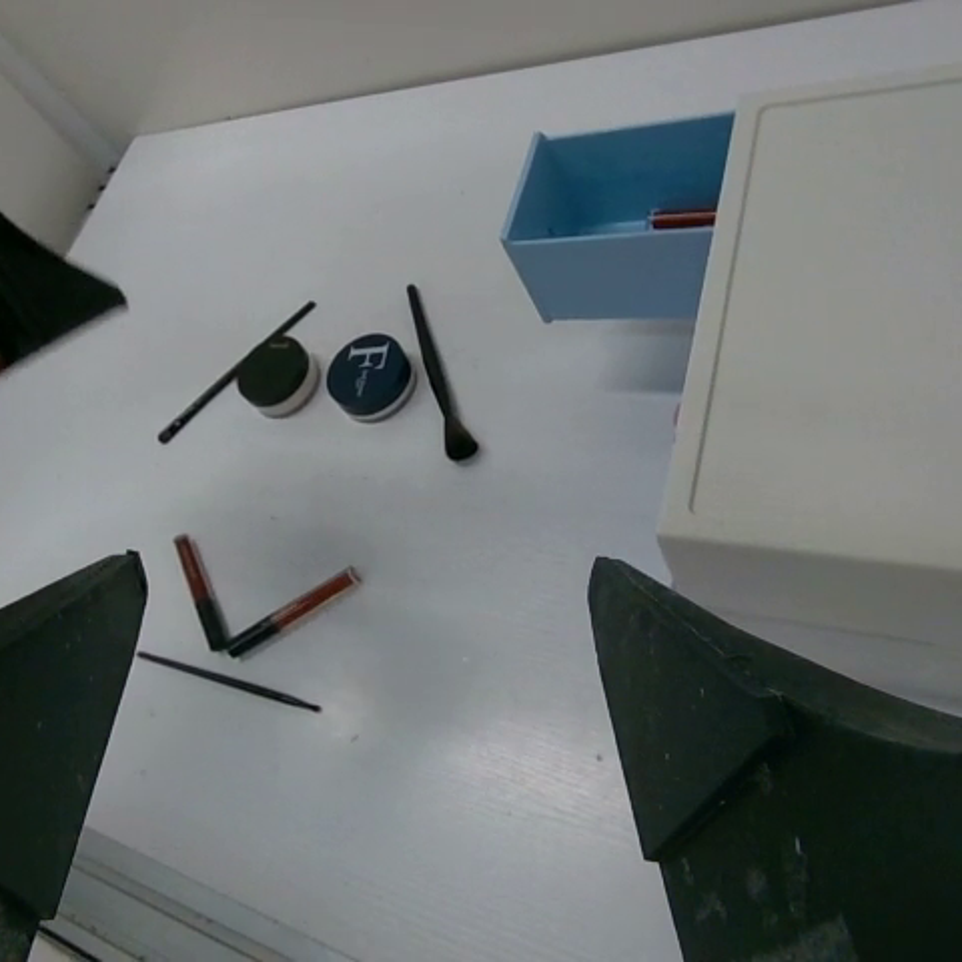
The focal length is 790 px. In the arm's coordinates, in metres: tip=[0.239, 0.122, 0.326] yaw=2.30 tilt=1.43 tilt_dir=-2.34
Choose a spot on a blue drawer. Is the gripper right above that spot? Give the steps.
Blue drawer: pixel (586, 251)
Spot straight below the gripper: (655, 805)
Offset right in the image ≈ 0.029 m (measured parallel to the ground, though from here the point appears left of the landing spot)
Offset up in the image ≈ 0.234 m
Image right, in the arm's axes = (cos(yaw), sin(yaw)) = (cos(2.30), sin(2.30)) = (-0.666, 0.746)
Image up, in the arm's axes = (-sin(yaw), cos(yaw)) = (-0.746, -0.666)
Move = offset right * image right + offset up * image up = 0.029 * (-0.666, 0.746) + 0.234 * (-0.746, -0.666) = (-0.194, -0.134) m
New position = tip + move = (0.239, 0.122) + (-0.194, -0.134) = (0.045, -0.012) m
Distance to move = sqrt((-0.194)^2 + (-0.134)^2) = 0.236 m
Lined up (within 0.02 m)? 0.236 >= 0.02, so no
